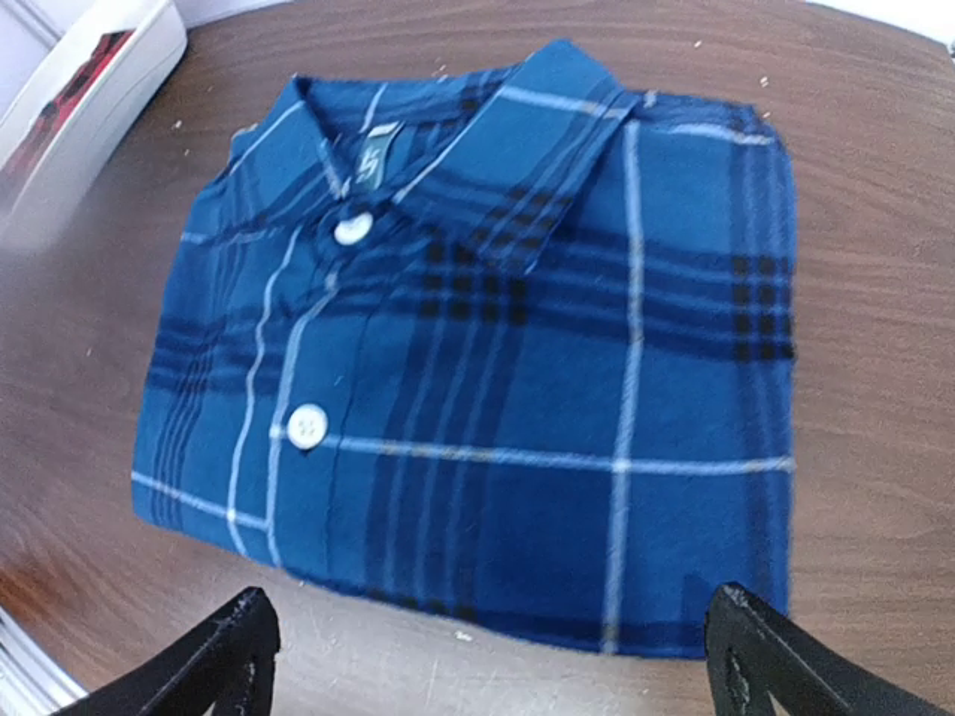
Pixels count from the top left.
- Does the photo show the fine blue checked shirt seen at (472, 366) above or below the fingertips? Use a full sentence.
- In the photo, the fine blue checked shirt seen at (472, 366) is above the fingertips.
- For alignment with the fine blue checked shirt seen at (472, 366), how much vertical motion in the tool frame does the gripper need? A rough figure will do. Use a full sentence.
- The up/down move of the end effector in its own frame that lines it up with the fine blue checked shirt is 26 millimeters up.
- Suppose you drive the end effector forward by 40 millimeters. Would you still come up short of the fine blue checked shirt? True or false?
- true
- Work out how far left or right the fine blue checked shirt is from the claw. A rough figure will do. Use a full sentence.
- The left/right gap between the gripper fingers and the fine blue checked shirt measures 6 millimeters to the left.
